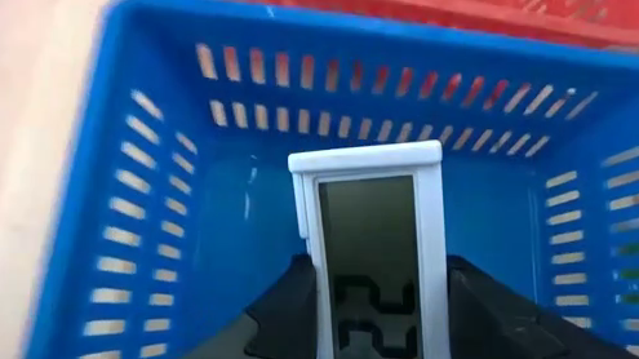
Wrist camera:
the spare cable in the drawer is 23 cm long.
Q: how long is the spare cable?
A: 23 cm
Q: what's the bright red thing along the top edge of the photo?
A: looks like part of a red plastic basket
Q: Tell me if pixel (316,146) is beyond 90 mm from the camera.
A: Yes.
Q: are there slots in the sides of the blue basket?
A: yes, there are
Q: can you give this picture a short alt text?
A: white-framed object held over a blue slotted basket
